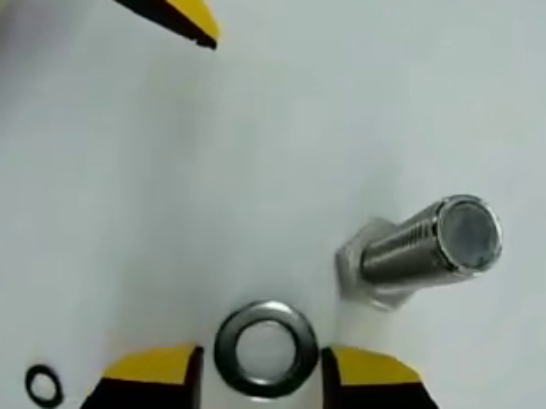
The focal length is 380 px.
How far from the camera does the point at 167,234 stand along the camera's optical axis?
0.136 m

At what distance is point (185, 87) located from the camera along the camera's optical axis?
152 millimetres

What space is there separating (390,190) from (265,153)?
2.05 inches

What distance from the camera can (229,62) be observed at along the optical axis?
156 mm

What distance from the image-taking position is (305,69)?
157 millimetres

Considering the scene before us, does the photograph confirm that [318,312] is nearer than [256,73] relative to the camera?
Yes

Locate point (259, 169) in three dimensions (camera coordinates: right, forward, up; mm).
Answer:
(-5, 144, 14)

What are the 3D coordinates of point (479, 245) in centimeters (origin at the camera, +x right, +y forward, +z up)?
(4.4, 7.2, -0.9)

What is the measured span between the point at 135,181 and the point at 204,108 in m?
0.041

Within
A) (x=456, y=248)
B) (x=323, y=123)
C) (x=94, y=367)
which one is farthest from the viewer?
(x=323, y=123)

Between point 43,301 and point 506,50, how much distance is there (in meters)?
0.260

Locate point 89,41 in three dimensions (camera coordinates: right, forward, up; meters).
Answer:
(-0.090, 0.158, 0.081)

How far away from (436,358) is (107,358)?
0.125 m

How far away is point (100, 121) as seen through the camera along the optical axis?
5.78 inches

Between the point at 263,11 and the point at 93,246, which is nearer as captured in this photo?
the point at 93,246

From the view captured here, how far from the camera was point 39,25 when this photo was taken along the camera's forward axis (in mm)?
161

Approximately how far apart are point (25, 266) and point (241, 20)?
0.148 meters

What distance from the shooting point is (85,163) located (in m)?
0.141

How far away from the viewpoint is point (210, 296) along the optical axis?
0.430 feet

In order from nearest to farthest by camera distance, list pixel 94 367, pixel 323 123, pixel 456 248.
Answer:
1. pixel 456 248
2. pixel 94 367
3. pixel 323 123

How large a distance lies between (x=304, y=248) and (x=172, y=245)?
1.90 inches

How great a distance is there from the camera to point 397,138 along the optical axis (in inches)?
5.93

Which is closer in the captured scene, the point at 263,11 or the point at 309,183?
the point at 309,183
